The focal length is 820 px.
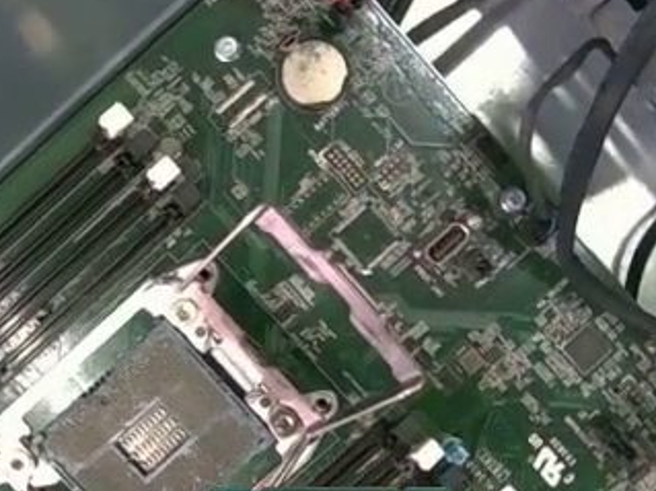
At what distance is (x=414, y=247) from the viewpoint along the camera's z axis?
0.858 ft

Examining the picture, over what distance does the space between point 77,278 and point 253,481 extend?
3.35 inches

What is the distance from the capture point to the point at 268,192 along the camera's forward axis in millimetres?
258

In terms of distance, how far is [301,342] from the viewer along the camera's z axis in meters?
0.259

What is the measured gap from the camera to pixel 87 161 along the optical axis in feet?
0.814

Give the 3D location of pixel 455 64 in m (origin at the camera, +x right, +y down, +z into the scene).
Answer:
(0.042, -0.060, 0.277)

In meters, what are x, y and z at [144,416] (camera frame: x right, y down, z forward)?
(-0.058, 0.054, 0.251)

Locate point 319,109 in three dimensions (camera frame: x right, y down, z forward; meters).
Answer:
(-0.003, -0.042, 0.258)

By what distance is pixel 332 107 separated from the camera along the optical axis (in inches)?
10.20

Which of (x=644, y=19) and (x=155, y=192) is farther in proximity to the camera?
(x=155, y=192)

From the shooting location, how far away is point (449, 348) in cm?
26.3

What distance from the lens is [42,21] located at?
0.183 meters

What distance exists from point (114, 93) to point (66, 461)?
116mm

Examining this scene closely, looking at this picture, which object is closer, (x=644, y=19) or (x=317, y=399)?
(x=644, y=19)

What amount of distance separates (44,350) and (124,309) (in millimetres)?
29

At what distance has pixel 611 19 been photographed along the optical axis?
0.920 feet

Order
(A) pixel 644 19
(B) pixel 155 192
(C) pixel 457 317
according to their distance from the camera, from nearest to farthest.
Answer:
(A) pixel 644 19, (B) pixel 155 192, (C) pixel 457 317

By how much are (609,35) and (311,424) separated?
16.3cm

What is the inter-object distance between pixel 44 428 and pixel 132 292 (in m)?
0.051

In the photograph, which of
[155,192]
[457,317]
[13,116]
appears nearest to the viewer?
[13,116]

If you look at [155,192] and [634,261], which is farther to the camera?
[634,261]

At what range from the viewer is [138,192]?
0.821 feet

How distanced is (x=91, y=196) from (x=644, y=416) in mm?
191
